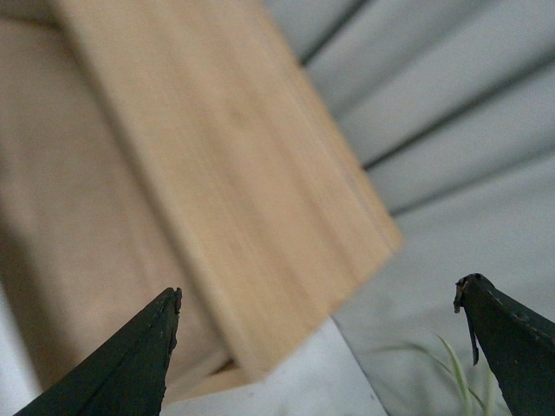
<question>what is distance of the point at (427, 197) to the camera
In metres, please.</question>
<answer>~0.396 m</answer>
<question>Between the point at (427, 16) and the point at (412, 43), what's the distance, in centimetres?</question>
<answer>~2.8 cm</answer>
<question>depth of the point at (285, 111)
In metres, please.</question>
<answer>~0.345 m</answer>
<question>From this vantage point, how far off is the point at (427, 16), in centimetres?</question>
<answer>~34.3 cm</answer>
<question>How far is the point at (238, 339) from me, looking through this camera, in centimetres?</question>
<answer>~19.0 cm</answer>
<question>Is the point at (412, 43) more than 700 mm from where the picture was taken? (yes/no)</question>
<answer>no</answer>
